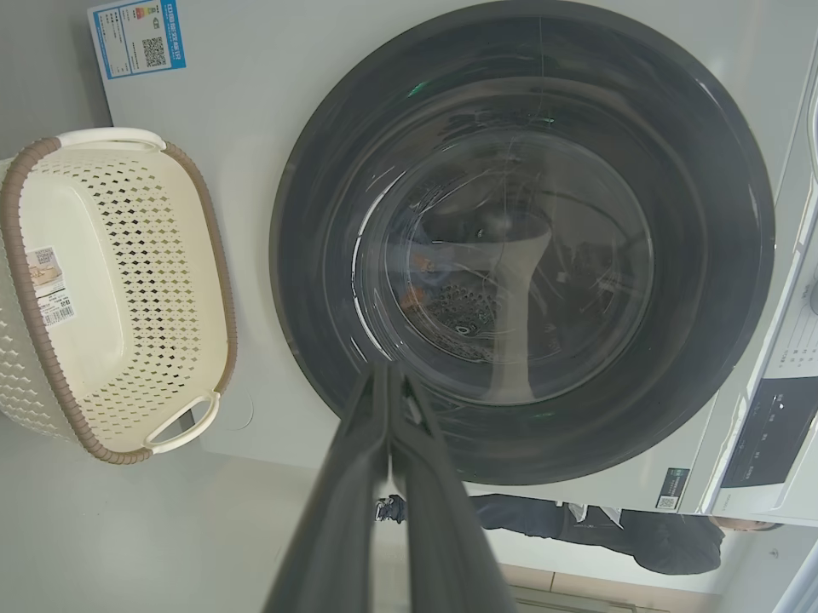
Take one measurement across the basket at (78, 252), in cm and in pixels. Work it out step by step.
Actual span ≈ 26.1 cm
Endpoints: (41, 141), (146, 457)
Span in pixels = √((146 − 41)² + (457 − 141)²) = 333 px
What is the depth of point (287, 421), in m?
0.56
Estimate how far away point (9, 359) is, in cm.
29.4
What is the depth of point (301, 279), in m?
0.42
